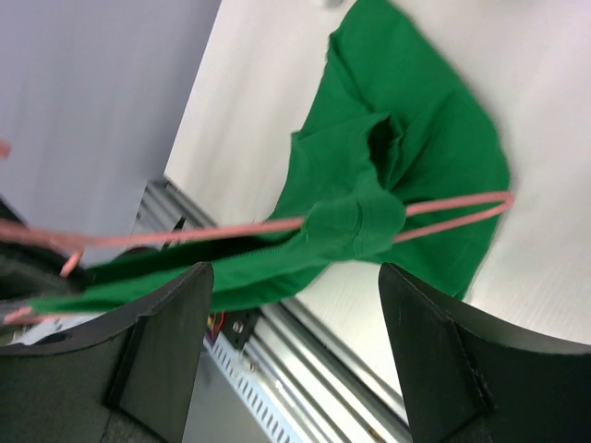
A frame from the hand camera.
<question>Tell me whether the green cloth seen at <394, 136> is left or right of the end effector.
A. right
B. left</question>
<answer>A. right</answer>
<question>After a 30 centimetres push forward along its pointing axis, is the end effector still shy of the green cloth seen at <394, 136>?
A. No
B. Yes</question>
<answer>A. No</answer>
